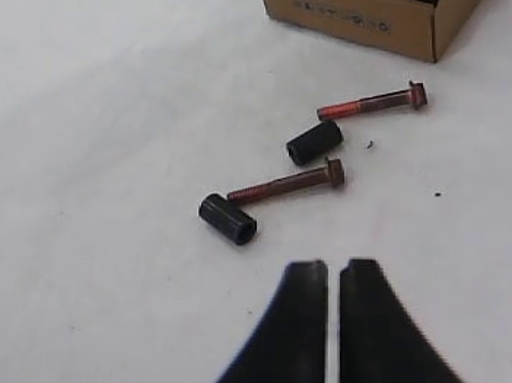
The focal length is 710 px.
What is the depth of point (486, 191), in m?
0.426
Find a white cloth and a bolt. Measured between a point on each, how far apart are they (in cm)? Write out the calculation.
White cloth: pixel (76, 70), depth ≈ 56.0 cm
Bolt: pixel (331, 172), depth ≈ 43.3 cm
Difference across the image ≈ 20.9 cm
Depth difference = 56.0 - 43.3 = 12.7 cm
Total distance = √(difference across the image² + depth difference²) = √(20.9² + 12.7²) = 24.5 cm
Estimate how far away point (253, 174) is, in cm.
46.0
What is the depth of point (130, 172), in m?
0.475
